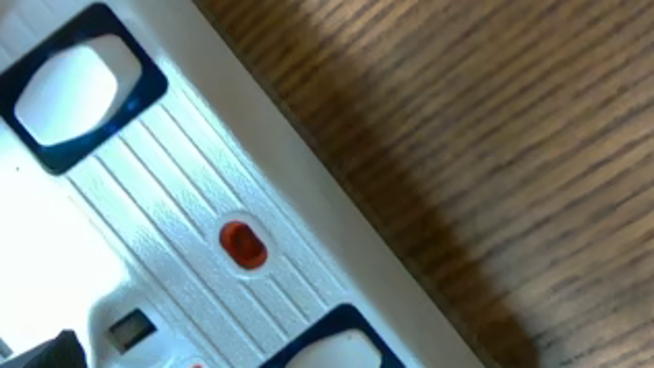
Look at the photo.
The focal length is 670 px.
Query: What depth would a depth sensor at the camera report for the surface at (50, 309)? Use millimeters. Roughly is fine. Return JSON.
Result: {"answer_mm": 106}
Query: Estimate the distance that separates the surface at (63, 50) and the surface at (30, 38). Use millimeters. Roughly is fine. Return JSON.
Result: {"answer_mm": 5}
Query: Please give distance of the surface at (119, 257) from the surface at (3, 106). Use millimeters. Roughly is fine. Return JSON.
Result: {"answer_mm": 26}
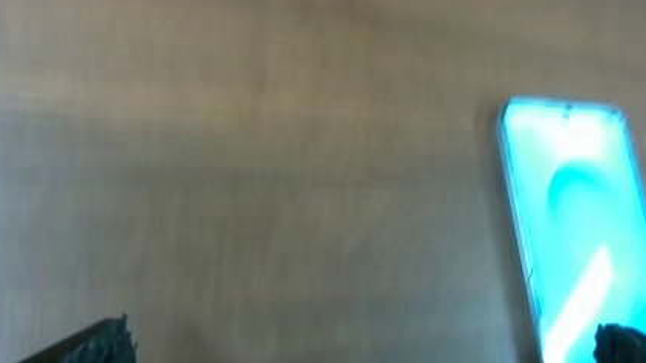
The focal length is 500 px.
Query: What depth would a depth sensor at the camera report for the surface at (316, 304)? Use millimeters. Roughly is fine. Return JSON.
Result: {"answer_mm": 152}
Query: Estimate the distance that separates the surface at (463, 106) and the surface at (175, 308). Use millimeters. Roughly is fine. Return JSON.
Result: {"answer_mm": 127}
Query: Please give distance of the surface at (22, 97) from the surface at (516, 273). Use millimeters. Roughly is fine. Return JSON.
Result: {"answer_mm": 168}
